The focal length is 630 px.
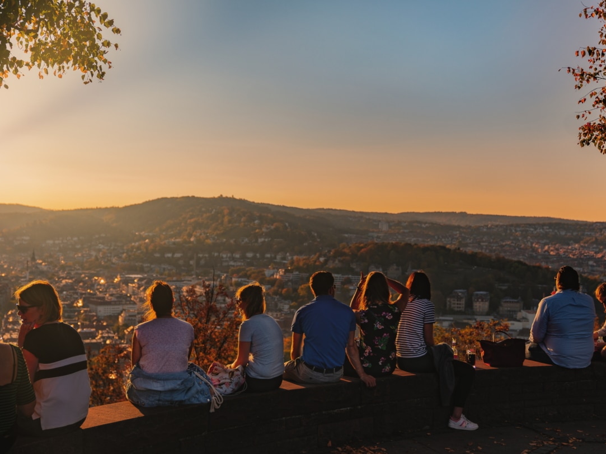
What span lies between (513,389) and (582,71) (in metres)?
4.43

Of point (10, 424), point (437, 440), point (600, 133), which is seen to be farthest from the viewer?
point (600, 133)

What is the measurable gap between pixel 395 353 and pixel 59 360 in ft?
9.75

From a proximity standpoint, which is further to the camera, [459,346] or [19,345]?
[459,346]

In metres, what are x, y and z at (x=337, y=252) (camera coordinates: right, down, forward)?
(3.72, 2.79, 67.19)

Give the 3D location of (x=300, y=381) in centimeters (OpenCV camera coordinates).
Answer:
(-2, 130, 525)

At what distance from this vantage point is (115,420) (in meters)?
4.02

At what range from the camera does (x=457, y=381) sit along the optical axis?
5775mm

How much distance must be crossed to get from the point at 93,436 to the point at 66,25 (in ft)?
14.3

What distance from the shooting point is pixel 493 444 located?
5415mm

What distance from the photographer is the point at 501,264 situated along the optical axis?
208ft

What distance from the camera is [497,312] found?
163 ft

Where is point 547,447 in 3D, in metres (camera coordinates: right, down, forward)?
(2.08, 1.88, 5.37)

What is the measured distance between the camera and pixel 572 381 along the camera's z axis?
21.0ft

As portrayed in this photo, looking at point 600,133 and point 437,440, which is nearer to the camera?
point 437,440

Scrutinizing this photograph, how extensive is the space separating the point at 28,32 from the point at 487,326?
699 inches

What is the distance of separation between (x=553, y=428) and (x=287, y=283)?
49159mm

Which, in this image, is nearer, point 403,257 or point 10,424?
point 10,424

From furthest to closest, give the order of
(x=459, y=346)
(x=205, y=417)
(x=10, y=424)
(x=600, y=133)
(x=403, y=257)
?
(x=403, y=257) → (x=459, y=346) → (x=600, y=133) → (x=205, y=417) → (x=10, y=424)

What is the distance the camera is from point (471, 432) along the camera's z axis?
18.8 ft

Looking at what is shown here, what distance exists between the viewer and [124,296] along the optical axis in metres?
66.7

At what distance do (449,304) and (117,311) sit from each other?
97.0 ft

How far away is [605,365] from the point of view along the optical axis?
652 cm
